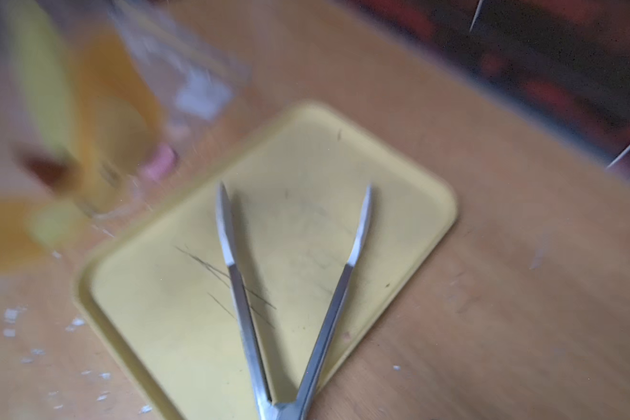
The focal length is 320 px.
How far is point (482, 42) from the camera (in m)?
0.413
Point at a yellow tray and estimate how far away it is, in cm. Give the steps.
Location: (152, 291)
Edges: (146, 396), (363, 130)
Size in the image = √((363 - 146)² + (396 - 130)²) = 343 px
Physical size ≈ 31.8 cm
Depth = focal length × physical size / size in the image = 320 × 31.8 / 343 = 29.7 cm
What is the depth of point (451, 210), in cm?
31.7
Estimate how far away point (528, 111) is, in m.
0.416
